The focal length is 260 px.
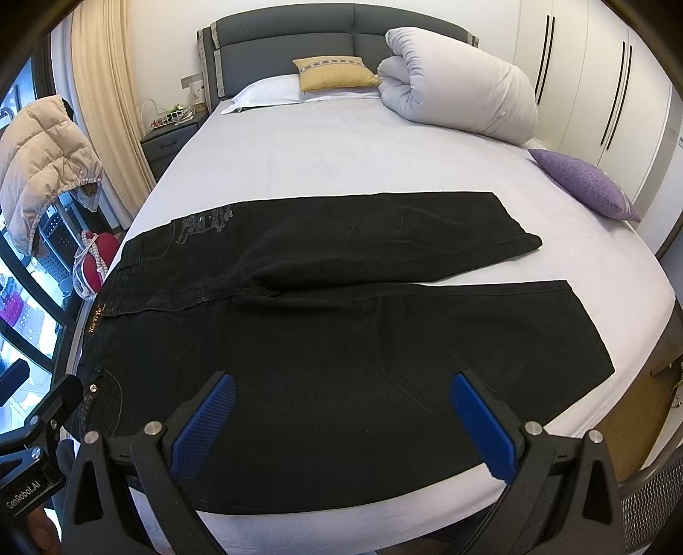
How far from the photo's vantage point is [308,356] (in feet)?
0.789

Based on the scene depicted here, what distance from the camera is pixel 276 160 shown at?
52.9 centimetres

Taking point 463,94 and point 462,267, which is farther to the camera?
point 463,94

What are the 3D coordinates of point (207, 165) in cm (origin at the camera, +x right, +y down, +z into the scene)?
(-34.8, -34.3, 55.0)

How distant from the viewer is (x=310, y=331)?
25.7 cm

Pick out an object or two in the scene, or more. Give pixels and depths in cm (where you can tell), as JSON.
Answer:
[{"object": "purple cushion", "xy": [585, 179]}, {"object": "yellow cushion", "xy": [333, 73], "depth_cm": 104.6}, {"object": "bed", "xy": [342, 150], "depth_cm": 56.7}, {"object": "rolled duvet", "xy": [461, 81]}]

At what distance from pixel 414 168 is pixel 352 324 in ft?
1.379

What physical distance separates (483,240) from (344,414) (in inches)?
12.63

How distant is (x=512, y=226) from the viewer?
1.269 feet

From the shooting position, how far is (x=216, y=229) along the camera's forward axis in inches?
12.95

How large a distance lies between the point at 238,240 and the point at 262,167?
28.5 cm

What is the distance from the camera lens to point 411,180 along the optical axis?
465 mm

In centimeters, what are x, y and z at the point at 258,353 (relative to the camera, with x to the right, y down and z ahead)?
(-8.1, 5.4, 24.1)

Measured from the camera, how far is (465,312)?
271 mm

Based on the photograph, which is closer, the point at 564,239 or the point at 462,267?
the point at 462,267

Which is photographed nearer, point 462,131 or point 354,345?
point 354,345

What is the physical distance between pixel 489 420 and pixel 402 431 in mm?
143

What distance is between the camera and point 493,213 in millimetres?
408
